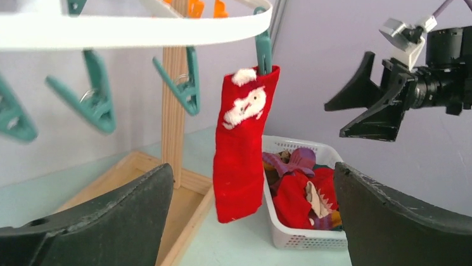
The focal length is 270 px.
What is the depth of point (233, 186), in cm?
34.0
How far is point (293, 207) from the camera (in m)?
0.56
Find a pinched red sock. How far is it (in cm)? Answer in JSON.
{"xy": [248, 91], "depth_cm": 28.4}
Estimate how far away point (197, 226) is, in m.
0.57
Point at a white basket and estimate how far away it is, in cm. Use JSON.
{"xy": [291, 238], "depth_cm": 55.5}
